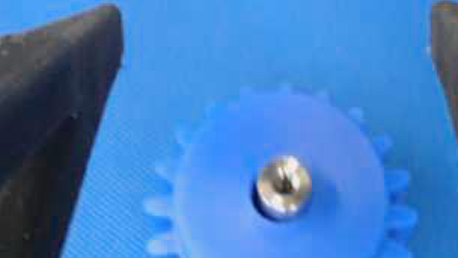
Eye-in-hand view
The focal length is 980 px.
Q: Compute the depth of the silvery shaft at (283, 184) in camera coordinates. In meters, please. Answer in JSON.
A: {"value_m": 0.21}
